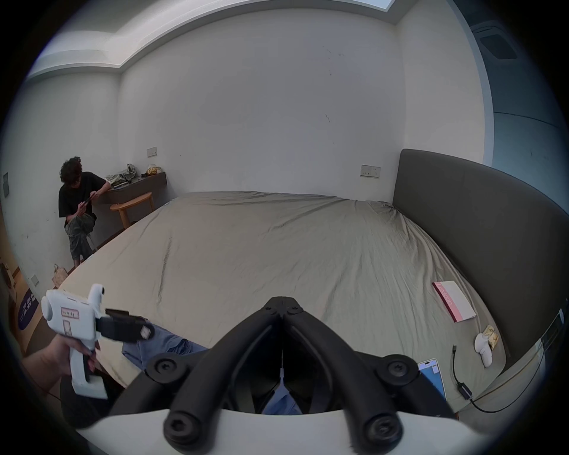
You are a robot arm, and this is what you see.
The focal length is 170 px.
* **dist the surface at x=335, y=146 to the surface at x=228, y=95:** 991 millimeters
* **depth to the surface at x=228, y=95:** 1068 millimeters
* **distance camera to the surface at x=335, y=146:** 1188 millimeters
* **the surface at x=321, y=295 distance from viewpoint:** 489 millimeters
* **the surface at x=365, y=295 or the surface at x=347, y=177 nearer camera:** the surface at x=365, y=295
